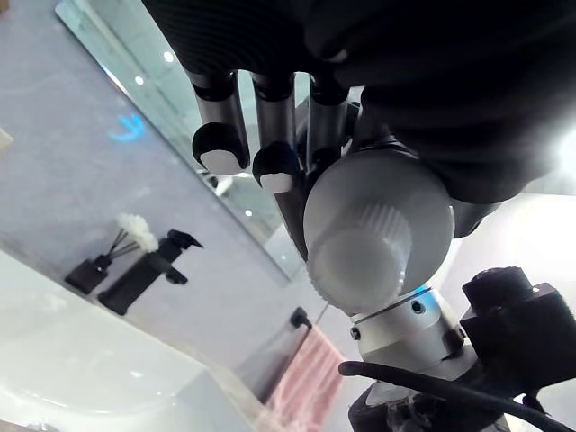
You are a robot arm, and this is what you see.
[request] Tell me how far into the scene the white cap at 378,229 sits, measured from the camera. Reply in plain English.
[reply] The depth at the white cap at 378,229 is 8.2 cm.
[request] I want to know how far pixel 79,320 is from the white cap at 378,229. Reply in plain English.
[reply] Going straight from pixel 79,320 to the white cap at 378,229 covers 46.9 cm.
[request] In terms of depth, which comes first from the camera: pixel 79,320 or pixel 385,146? Reply in plain English.
[reply] Between pixel 79,320 and pixel 385,146, the one more in the foreground is pixel 385,146.
[request] Is pixel 205,415 or is pixel 367,151 the farther one from the camera? Reply in plain English.
[reply] As for pixel 205,415 and pixel 367,151, the farther away is pixel 205,415.
[request] From where this photo was taken, how far away is pixel 355,127? Reply in plain English.
[reply] Pixel 355,127 appears at a camera distance of 12.7 cm.
[request] Which one is farther, camera-wise: pixel 541,329 or pixel 501,169? Reply in plain English.
[reply] As for pixel 541,329 and pixel 501,169, the farther away is pixel 541,329.
